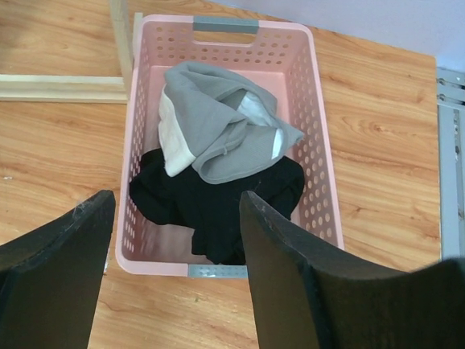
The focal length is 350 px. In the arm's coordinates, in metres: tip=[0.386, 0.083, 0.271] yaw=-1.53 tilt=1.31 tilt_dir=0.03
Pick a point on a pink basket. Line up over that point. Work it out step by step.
Pink basket: at (275, 61)
Where the gripper would land: (173, 259)
Gap right in the picture ≈ 0.133 m
Gap up in the picture ≈ 0.269 m
Picture right, in the arm's axes = (cos(yaw), sin(yaw)) = (cos(-1.53), sin(-1.53)) = (0.041, -0.999)
Picture up, in the arm's axes = (-sin(yaw), cos(yaw)) = (0.999, 0.041)
Move = gap right * picture right + gap up * picture up = 0.133 * (0.041, -0.999) + 0.269 * (0.999, 0.041) = (0.274, -0.122) m
Goal = tip + move = (0.386, 0.083) + (0.274, -0.122) = (0.660, -0.039) m
Length of the move = sqrt(0.274^2 + (-0.122)^2) = 0.300 m
Already lined up (within 0.02 m)? 0.300 >= 0.02, so no
